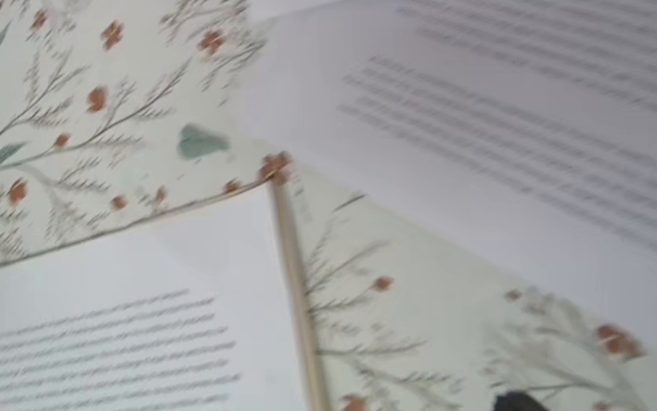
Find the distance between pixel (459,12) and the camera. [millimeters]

245

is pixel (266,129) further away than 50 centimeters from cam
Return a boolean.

false

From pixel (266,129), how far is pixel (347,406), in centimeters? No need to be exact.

12

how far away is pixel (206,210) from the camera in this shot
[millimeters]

262

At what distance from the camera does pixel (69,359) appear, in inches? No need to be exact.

11

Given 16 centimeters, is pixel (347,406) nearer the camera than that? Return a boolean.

false

